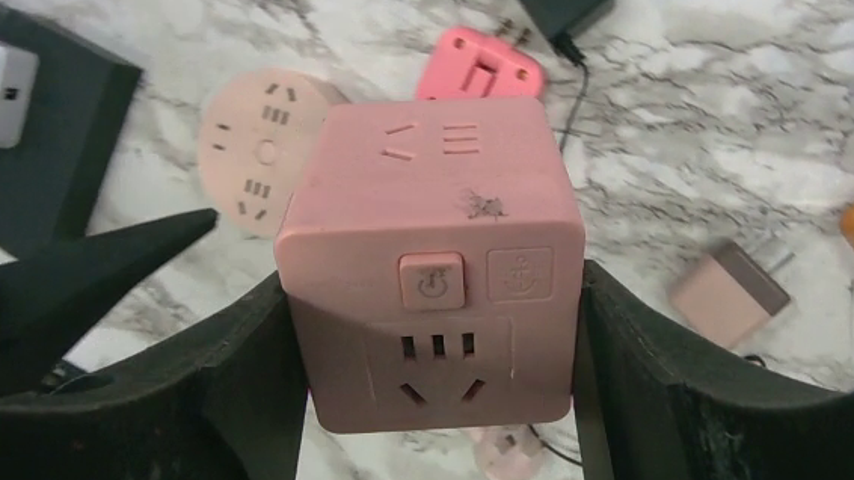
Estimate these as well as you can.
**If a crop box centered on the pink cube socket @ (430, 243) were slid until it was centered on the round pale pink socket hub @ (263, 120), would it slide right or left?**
Left.

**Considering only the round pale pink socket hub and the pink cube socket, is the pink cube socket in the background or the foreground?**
The foreground.

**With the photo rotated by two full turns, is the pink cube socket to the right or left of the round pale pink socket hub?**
Right.

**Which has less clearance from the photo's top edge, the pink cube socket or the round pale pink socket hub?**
The round pale pink socket hub.

